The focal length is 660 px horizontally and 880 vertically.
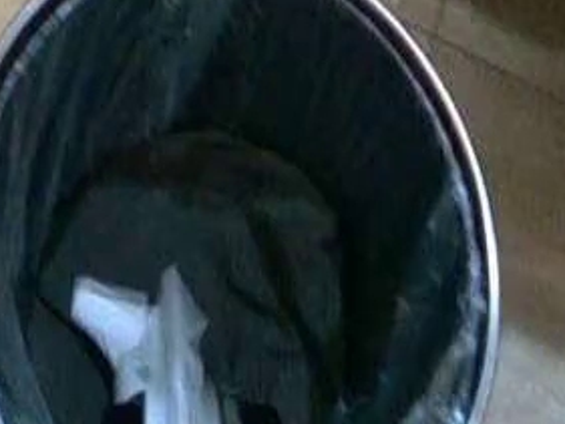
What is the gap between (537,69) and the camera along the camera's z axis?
2.138 ft

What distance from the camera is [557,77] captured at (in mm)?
654

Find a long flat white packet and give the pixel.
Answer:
(179, 400)

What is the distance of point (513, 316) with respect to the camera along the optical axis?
59.1cm

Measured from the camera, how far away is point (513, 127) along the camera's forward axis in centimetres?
63.2

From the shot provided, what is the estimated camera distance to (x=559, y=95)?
0.650m

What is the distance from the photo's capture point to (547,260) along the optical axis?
61.1 centimetres

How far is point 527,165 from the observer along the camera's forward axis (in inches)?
24.67

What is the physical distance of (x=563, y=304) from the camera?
60.5cm
